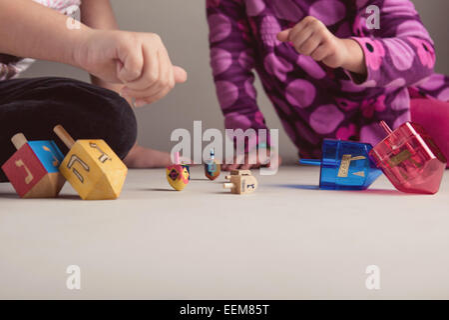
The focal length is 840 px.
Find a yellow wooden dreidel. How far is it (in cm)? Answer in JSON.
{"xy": [92, 167], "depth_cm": 74.8}
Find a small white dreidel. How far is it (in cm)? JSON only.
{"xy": [240, 182], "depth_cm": 80.8}
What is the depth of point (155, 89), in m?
0.661
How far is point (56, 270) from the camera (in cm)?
55.7
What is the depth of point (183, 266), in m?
0.564
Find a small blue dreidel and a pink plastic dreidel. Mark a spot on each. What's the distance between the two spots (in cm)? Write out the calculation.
Small blue dreidel: at (345, 166), depth ≈ 83.6 cm
Pink plastic dreidel: at (410, 159), depth ≈ 80.0 cm
Difference across the image ≈ 5.7 cm
Depth difference = 83.6 - 80.0 = 3.6 cm
Total distance = sqrt(difference across the image^2 + depth difference^2) = sqrt(5.7^2 + 3.6^2) = 6.7 cm
